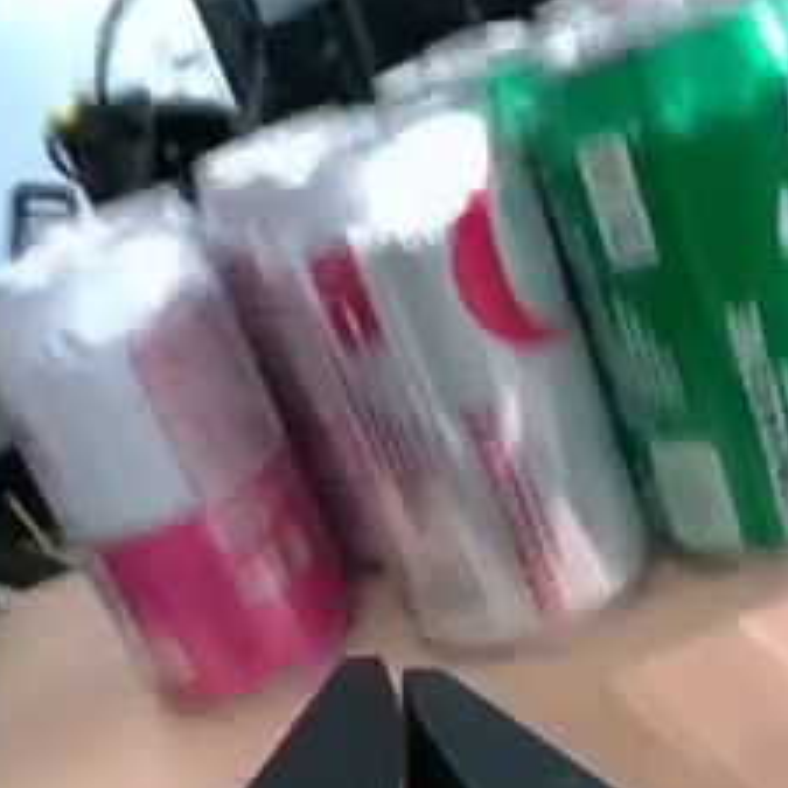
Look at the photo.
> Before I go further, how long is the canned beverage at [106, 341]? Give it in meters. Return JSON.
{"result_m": 0.125}
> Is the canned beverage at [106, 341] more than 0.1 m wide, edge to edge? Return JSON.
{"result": false}
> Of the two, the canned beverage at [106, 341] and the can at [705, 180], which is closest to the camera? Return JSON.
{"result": "can"}
